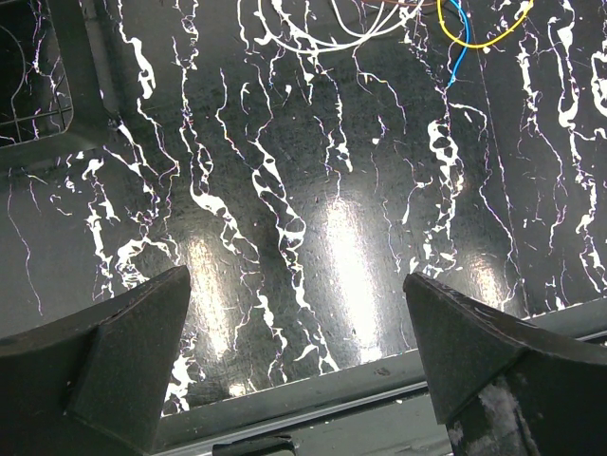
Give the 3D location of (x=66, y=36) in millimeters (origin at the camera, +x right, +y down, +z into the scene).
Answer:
(-167, -137, 257)

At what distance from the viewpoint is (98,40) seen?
0.312 meters

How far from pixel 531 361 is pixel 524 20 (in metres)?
0.385

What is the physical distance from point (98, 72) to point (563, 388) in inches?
14.61

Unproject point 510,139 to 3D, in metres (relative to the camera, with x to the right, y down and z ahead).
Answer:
(0.194, -0.087, 0.345)

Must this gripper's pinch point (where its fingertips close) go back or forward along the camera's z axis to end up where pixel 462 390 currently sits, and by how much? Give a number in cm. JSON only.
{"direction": "back", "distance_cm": 4.8}

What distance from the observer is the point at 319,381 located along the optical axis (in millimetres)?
339

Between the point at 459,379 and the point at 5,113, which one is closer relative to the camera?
the point at 459,379

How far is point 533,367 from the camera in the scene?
7.2cm

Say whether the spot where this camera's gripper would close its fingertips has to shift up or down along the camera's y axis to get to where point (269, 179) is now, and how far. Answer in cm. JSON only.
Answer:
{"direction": "up", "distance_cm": 6.6}

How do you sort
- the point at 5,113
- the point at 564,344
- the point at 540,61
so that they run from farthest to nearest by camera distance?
the point at 540,61 → the point at 5,113 → the point at 564,344

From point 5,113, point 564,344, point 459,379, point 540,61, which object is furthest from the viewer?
point 540,61

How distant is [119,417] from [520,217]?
0.364 m

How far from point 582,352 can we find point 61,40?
0.319 meters

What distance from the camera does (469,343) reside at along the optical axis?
0.097m

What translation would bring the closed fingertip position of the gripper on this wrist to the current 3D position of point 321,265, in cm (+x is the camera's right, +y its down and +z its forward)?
(1.6, 1.1, 18.4)

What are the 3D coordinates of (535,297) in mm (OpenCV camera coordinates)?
(221, 64, 352)

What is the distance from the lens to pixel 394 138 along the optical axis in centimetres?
33.5

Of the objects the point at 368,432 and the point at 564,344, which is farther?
the point at 368,432

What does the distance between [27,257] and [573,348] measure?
1.232 ft

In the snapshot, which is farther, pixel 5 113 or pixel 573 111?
pixel 573 111

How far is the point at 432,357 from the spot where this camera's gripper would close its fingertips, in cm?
5.7

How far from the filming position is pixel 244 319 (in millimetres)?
329

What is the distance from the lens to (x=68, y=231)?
1.030 feet

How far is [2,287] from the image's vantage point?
0.311 meters

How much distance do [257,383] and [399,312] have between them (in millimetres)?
144

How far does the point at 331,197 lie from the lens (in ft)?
1.090
